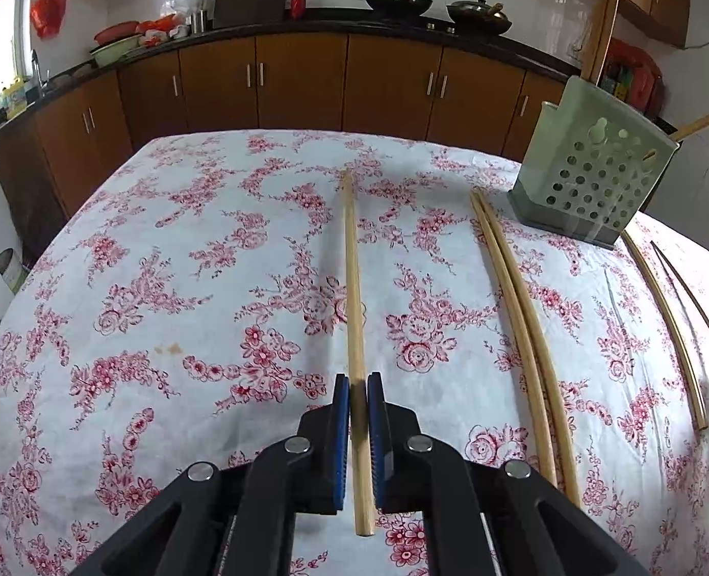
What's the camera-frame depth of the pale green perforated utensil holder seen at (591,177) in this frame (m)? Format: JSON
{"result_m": 0.200}
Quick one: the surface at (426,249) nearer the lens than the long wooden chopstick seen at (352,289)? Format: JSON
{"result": false}
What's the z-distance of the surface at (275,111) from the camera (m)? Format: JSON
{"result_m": 1.217}
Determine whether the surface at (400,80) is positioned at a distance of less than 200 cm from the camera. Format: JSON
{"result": true}
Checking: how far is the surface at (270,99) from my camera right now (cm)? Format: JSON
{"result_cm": 117.0}
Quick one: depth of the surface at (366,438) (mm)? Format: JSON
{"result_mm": 112}
